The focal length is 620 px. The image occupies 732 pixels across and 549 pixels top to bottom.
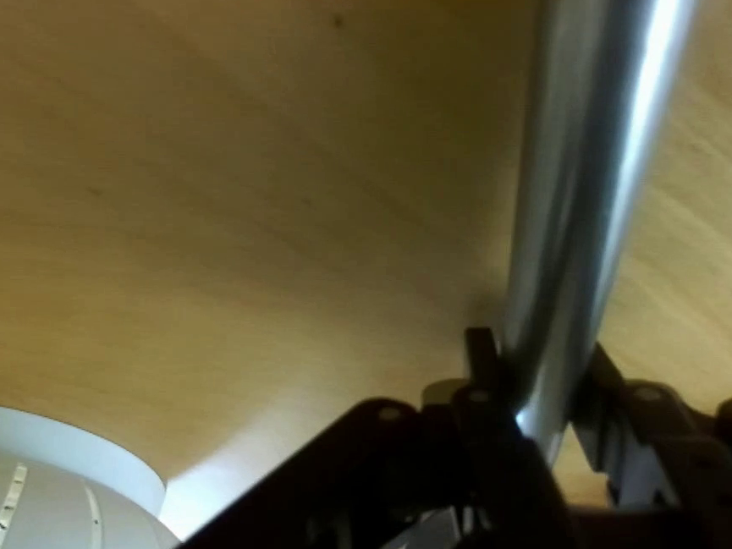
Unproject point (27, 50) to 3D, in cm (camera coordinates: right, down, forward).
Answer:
(-6.2, -4.1, 12.1)

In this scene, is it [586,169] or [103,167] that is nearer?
[586,169]

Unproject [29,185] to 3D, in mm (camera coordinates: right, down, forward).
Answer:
(-75, -20, 147)

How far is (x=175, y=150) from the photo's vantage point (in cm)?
13.7

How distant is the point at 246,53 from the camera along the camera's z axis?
11.9 cm

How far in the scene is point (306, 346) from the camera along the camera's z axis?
0.625 feet

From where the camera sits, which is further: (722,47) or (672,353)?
(672,353)

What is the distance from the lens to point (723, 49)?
10.9 cm

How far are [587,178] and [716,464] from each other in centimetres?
4.9

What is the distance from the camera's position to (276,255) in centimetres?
16.1

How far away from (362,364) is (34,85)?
4.48 inches

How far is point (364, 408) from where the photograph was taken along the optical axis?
0.122 m

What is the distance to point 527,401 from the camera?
0.141 meters

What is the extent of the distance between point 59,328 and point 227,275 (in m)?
0.059

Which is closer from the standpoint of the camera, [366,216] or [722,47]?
[722,47]

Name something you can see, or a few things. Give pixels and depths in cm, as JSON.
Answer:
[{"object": "handle", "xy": [594, 152], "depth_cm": 9.5}]

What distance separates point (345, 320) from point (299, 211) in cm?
4.3

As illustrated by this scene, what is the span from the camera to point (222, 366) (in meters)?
0.202
